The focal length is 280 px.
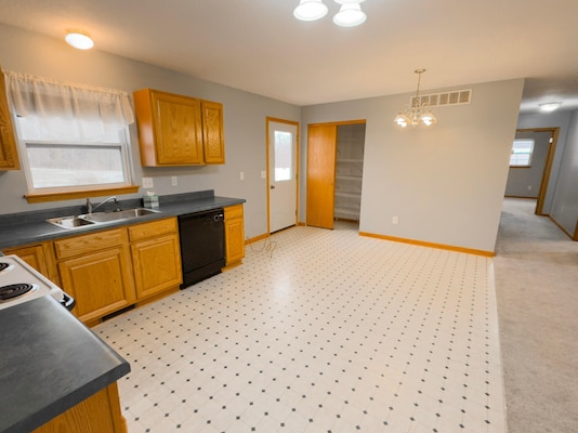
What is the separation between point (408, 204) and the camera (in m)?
4.71

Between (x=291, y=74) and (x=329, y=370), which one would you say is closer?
(x=329, y=370)

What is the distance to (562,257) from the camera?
4256mm

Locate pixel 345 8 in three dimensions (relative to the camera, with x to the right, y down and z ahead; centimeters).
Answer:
(29, -106, 146)

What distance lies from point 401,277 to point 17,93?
4.12 meters

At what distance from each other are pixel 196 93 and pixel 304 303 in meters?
2.89

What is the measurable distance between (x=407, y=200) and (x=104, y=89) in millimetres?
4353

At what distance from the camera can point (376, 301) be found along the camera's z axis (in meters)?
2.90

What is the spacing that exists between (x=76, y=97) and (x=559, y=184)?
8.75 meters

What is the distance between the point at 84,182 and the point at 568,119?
9262 millimetres

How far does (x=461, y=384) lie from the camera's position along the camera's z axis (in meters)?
1.89

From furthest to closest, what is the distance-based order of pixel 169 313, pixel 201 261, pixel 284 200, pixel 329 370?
pixel 284 200 → pixel 201 261 → pixel 169 313 → pixel 329 370

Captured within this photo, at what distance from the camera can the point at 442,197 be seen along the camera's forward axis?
4.41 metres

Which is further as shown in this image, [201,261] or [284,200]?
[284,200]

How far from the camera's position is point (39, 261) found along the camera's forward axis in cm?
195

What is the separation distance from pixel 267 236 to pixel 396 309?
2820mm

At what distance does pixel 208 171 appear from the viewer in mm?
3841

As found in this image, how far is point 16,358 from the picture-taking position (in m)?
0.78

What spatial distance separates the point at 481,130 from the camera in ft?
13.1

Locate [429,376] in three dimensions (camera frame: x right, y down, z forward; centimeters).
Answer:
(96, 110, 195)

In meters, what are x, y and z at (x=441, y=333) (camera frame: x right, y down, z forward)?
(1.27, 0.99, 2.40)

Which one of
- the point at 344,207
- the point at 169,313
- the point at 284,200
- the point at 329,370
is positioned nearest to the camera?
the point at 329,370

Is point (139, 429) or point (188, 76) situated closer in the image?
point (139, 429)
